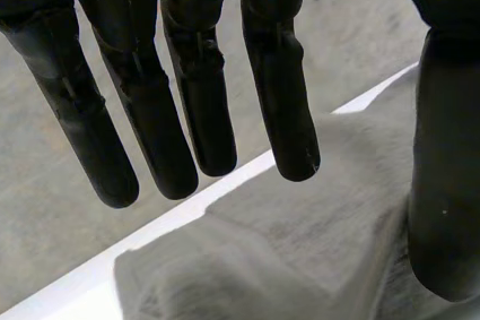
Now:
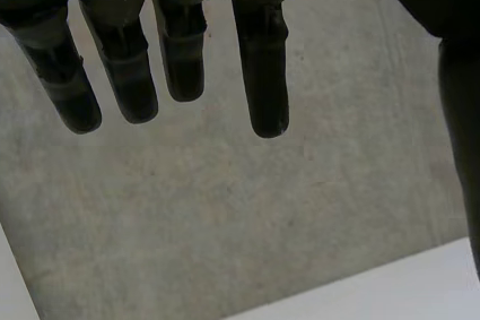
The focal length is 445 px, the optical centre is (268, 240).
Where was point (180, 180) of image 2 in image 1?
[9, 104]
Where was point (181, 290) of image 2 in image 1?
[48, 229]
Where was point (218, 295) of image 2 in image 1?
[93, 225]
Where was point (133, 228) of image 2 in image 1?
out of view
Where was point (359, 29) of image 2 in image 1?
out of view
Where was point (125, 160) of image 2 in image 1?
out of view
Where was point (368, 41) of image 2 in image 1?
out of view
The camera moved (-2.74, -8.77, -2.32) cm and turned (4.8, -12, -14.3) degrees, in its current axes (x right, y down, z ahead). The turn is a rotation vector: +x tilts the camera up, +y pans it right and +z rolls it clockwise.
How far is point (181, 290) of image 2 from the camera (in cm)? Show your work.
In image 1: (48, 229)
Lens distortion: small
Corrected for the turn = (48, 229) rotated by (-4.8, 12, 14.3) degrees = (158, 227)
Parallax in y = 227 - 290 = -63 px
Pixels from centre = 227 - 240 = -13 px
Depth = (focal length * move down - pixels from centre * move ahead) / parallax = (445 * (-8.77) - (-13) * (-2.32)) / (-63) = (-3902.65 - 30.16) / (-63) = -3932.81 / (-63) = 62.4 cm
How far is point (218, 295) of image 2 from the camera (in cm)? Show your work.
In image 1: (93, 225)
Lens distortion: small
Corrected for the turn = (93, 225) rotated by (-4.8, 12, 14.3) degrees = (197, 233)
Parallax in y = 233 - 295 = -62 px
Pixels from centre = 233 - 240 = -7 px
Depth = (focal length * move down - pixels from centre * move ahead) / parallax = (445 * (-8.77) - (-7) * (-2.32)) / (-62) = (-3902.65 - 16.24) / (-62) = -3918.89 / (-62) = 63.2 cm
